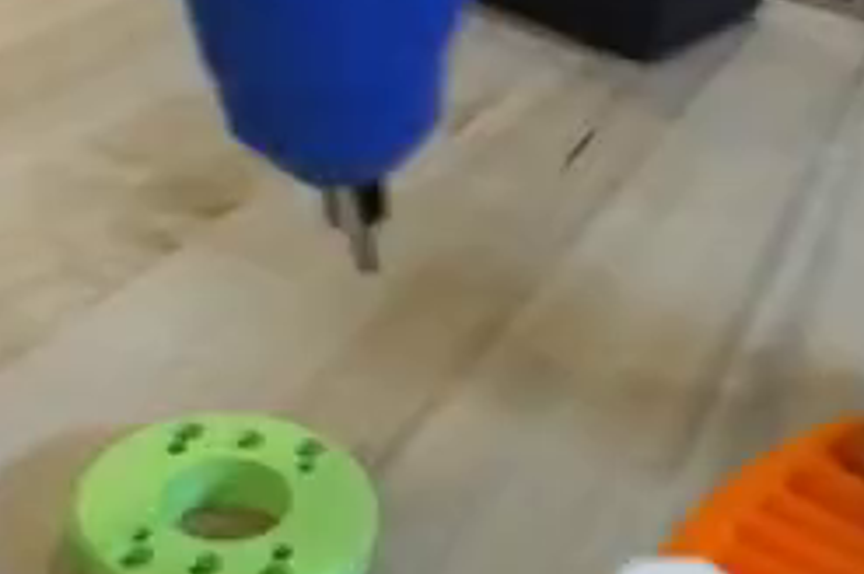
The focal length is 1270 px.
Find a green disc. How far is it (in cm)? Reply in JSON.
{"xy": [229, 505], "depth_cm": 40.8}
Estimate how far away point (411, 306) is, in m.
0.526
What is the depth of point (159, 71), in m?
0.674
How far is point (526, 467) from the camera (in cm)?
45.5
